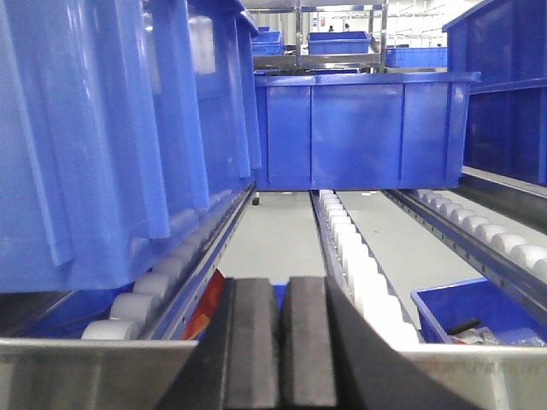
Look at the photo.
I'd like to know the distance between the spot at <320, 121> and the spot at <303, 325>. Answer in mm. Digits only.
571

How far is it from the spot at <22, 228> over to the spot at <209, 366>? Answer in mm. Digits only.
178

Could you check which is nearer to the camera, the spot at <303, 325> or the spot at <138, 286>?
spot at <303, 325>

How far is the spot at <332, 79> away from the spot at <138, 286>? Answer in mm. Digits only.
449

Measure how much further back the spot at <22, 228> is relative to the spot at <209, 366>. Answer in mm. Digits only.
137

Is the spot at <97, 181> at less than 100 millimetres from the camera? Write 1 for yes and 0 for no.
0

